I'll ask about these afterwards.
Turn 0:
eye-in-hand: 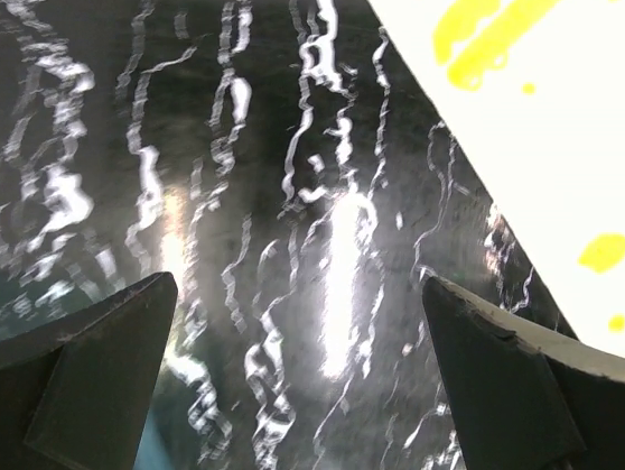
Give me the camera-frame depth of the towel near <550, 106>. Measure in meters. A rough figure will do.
0.29
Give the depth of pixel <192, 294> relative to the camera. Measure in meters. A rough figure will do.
0.30
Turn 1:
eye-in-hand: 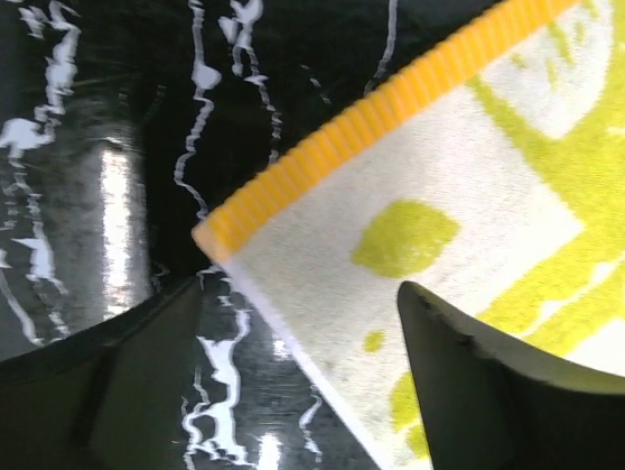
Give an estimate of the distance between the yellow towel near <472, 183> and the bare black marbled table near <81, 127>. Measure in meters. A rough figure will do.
0.13
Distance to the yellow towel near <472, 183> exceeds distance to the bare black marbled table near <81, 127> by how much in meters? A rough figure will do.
0.03
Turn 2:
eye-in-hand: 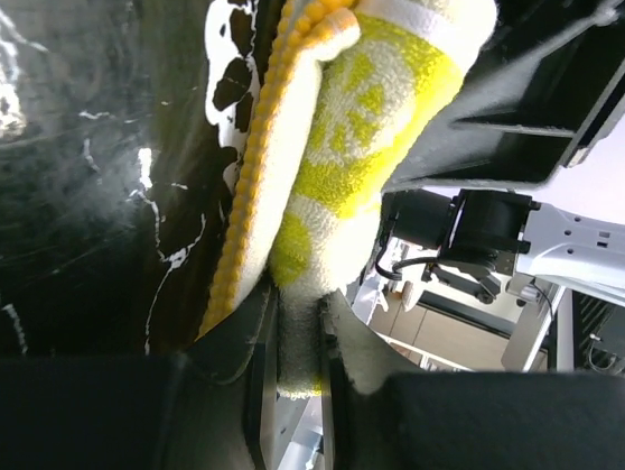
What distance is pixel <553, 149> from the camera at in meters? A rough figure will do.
0.16
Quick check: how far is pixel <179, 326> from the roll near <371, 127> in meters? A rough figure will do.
0.07
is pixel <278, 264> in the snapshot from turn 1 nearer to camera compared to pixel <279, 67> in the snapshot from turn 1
nope
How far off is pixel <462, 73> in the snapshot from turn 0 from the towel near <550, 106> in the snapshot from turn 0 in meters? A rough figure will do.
0.07
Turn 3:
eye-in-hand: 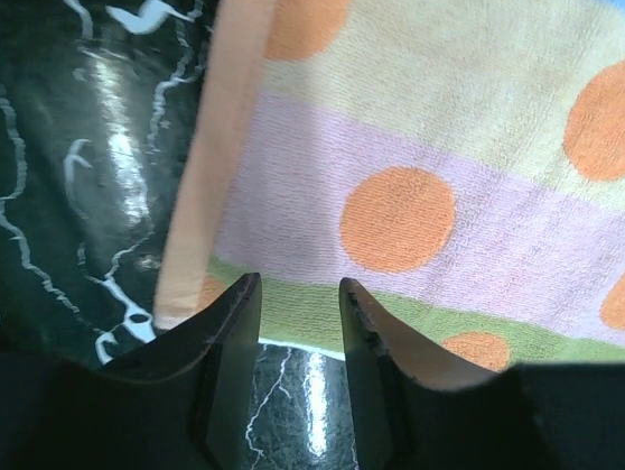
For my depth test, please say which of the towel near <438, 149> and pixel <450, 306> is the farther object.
pixel <450, 306>
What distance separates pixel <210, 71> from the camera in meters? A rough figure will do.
0.13
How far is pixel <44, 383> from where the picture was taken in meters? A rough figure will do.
0.03
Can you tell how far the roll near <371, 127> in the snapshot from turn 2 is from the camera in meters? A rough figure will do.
0.11
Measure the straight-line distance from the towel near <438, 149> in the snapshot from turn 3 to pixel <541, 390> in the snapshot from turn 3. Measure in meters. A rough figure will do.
0.13
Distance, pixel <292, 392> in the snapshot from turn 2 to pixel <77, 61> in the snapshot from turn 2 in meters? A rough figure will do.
0.11
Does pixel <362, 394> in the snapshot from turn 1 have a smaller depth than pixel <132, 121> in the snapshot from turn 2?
nope
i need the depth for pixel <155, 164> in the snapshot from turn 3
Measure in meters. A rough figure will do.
0.14
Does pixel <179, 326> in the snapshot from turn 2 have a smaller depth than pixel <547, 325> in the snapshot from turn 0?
yep
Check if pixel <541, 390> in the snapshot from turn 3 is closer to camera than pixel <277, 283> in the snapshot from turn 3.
yep
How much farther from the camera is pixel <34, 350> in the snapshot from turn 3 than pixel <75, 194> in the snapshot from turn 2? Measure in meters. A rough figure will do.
0.10
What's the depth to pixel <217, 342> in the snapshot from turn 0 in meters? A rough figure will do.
0.31
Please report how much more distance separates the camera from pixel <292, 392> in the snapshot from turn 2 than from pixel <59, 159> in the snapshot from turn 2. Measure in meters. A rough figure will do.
0.07
